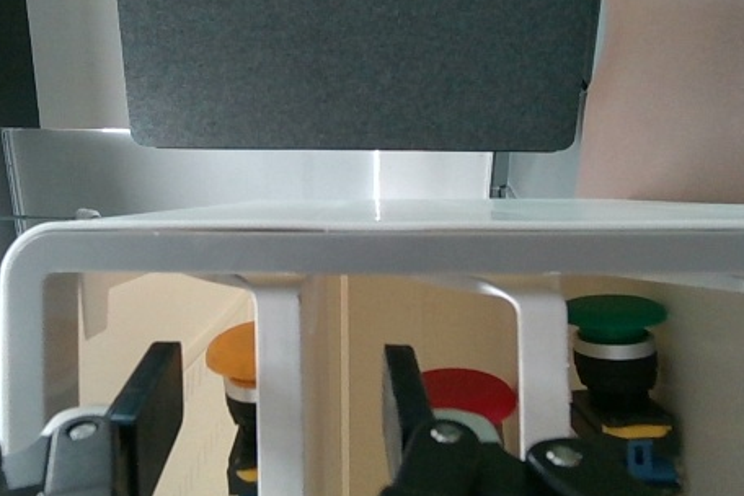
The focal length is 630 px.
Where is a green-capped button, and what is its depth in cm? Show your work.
Position in the image: (604, 318)
Edge pixels: (617, 296), (617, 343)
Span in the image = 343 - 296 = 47 px
Real span ≈ 1.8 cm
Distance = focal length × real span / span in the image = 630 × 1.8 / 47 = 24.1 cm
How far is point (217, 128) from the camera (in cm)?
274.7
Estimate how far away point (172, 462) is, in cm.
26.5
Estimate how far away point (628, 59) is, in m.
0.48
